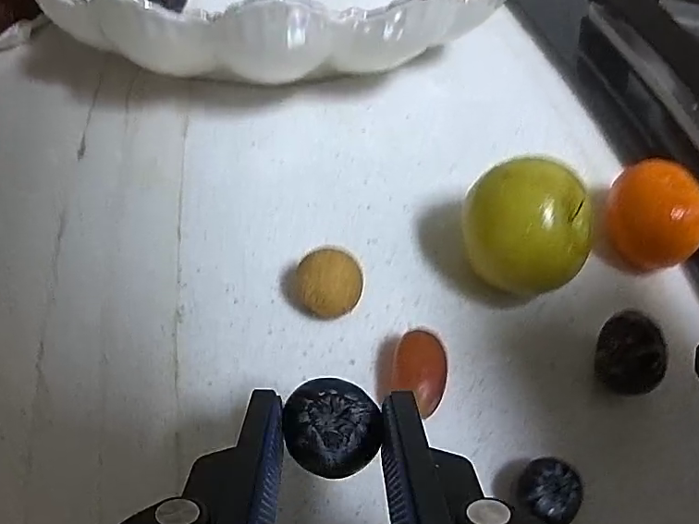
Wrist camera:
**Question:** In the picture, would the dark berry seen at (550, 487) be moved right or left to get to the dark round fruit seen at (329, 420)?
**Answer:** Left.

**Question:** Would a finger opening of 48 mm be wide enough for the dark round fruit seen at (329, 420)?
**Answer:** Yes.

